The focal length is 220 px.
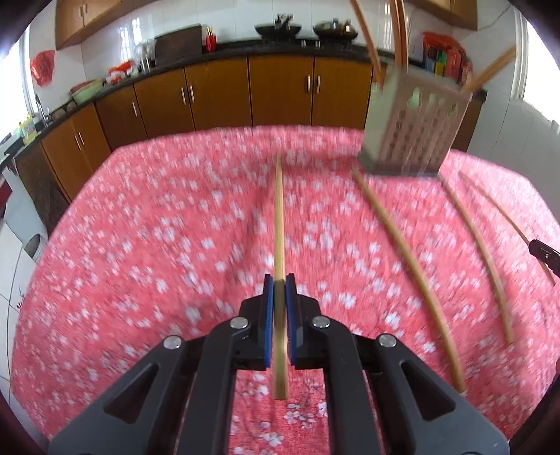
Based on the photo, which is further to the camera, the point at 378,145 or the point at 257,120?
the point at 257,120

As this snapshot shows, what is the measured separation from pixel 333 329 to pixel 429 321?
0.388ft

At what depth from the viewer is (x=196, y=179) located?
246 millimetres

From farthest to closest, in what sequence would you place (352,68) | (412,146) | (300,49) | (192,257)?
(352,68) → (300,49) → (412,146) → (192,257)

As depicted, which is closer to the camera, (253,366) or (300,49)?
(253,366)

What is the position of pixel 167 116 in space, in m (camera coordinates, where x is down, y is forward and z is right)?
(-0.732, 1.128, -0.733)

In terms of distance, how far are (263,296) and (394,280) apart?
0.117m

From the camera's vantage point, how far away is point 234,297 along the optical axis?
150 mm

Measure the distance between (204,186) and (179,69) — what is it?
4.005ft

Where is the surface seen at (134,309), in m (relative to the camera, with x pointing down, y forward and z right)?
(0.065, 0.136, -0.117)

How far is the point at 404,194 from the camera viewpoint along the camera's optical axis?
0.751ft

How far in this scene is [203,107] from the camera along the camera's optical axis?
112.8 centimetres

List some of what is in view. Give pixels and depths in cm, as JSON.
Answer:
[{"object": "tabletop", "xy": [139, 228], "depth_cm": 19.4}, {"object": "perforated holder", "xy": [412, 130], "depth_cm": 19.9}]

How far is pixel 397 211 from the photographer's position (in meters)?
0.208

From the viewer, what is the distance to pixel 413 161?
23.6 centimetres

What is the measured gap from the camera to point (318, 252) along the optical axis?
176 millimetres

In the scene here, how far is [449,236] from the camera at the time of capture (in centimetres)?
18.3

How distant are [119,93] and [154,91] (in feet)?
0.945
